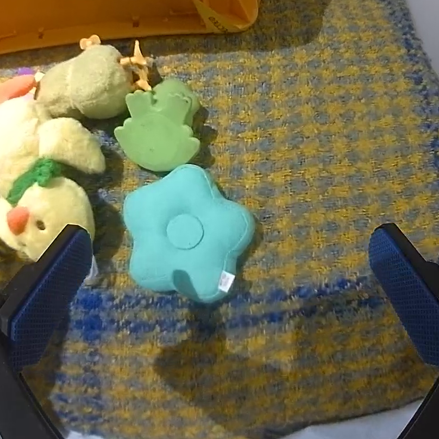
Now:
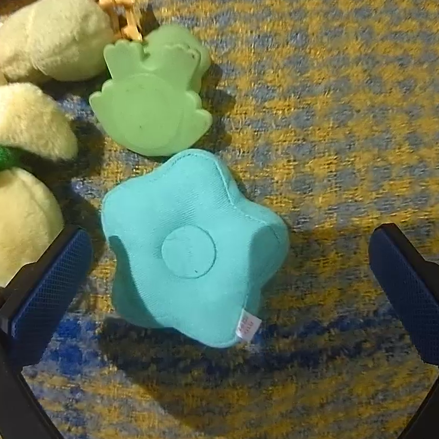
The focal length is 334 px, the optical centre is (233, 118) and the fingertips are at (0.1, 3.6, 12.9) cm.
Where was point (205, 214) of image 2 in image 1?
[196, 205]
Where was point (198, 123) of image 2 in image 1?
[190, 146]
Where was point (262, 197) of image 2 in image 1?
[237, 199]
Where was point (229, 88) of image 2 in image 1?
[213, 125]
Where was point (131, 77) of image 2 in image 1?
[144, 116]
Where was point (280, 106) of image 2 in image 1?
[249, 136]
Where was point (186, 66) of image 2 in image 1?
[182, 108]
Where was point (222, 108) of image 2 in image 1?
[208, 138]
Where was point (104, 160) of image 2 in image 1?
[123, 175]
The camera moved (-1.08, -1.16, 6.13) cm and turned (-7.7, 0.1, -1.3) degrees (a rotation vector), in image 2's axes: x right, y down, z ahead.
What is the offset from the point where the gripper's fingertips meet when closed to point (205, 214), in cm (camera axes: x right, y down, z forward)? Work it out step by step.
Same point in image 1: (196, 205)
Lens distortion: small
Without the rotation = (196, 205) rotated by (7.7, -0.1, 1.3) degrees = (195, 158)
Parallax in y = 158 - 214 = -56 px
Pixels from centre = 158 - 118 = 40 px
Depth = (focal length × move down - pixels from centre × move ahead) / parallax = (334 × (-1.16) - 40 × 6.13) / (-56) = (-387.44 - 245.2) / (-56) = -632.64 / (-56) = 11.3 cm
Right of the camera = (x - centre x) × depth / focal length = (205 - 233) × 11.3 / 334 = -0.9 cm
Down from the camera = (y - centre y) × depth / focal length = (214 - 118) × 11.3 / 334 = 3.2 cm
From the fingertips = (right, down, depth) - fingertips = (-0.9, 3.2, 11.3) - (0.1, 3.6, 12.9) = (-1.0, -0.4, -1.6) cm
Between the fingers? yes
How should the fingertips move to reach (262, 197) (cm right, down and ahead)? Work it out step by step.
Same point in image 1: (237, 199)
Lens distortion: small
Without the rotation = (237, 199) rotated by (7.7, -0.1, 1.3) degrees = (235, 153)
Parallax in y = 153 - 197 = -44 px
Pixels from centre = 153 - 118 = 35 px
Depth = (focal length × move down - pixels from centre × move ahead) / parallax = (334 × (-1.16) - 35 × 6.13) / (-44) = (-387.44 - 214.55) / (-44) = -601.99 / (-44) = 13.7 cm
Right of the camera = (x - centre x) × depth / focal length = (262 - 233) × 13.7 / 334 = 1.2 cm
Down from the camera = (y - centre y) × depth / focal length = (197 - 118) × 13.7 / 334 = 3.2 cm
From the fingertips = (right, down, depth) - fingertips = (1.2, 3.2, 13.7) - (0.1, 3.6, 12.9) = (1.1, -0.4, 0.8) cm
Between the fingers? maybe
